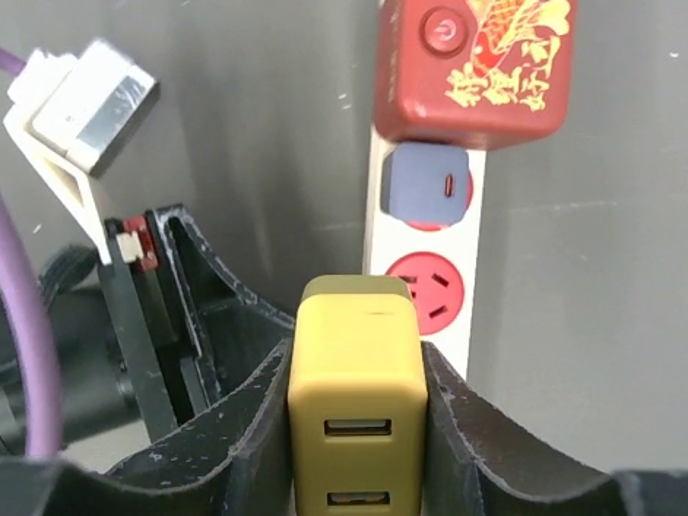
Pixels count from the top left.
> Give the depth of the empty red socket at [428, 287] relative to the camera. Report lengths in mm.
~234 mm
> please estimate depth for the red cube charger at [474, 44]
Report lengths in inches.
~7.1 in
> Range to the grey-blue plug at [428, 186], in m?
~0.209 m
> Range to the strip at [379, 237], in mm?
~234 mm
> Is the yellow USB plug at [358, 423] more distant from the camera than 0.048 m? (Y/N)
Y
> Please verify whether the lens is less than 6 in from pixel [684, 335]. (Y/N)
N
